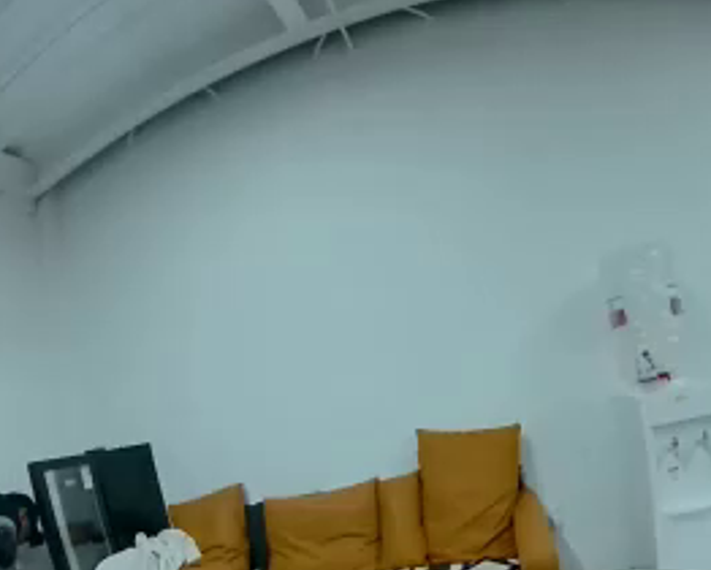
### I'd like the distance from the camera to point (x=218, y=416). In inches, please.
Approx. 70.7 in.

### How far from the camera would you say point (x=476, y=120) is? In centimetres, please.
Approx. 170.9 cm.

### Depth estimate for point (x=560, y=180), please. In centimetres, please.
Approx. 153.5 cm.

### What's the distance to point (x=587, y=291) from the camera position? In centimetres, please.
Approx. 140.0 cm.

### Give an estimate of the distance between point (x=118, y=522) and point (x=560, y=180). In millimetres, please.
Approx. 2330 mm.

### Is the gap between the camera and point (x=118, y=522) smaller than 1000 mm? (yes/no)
No.

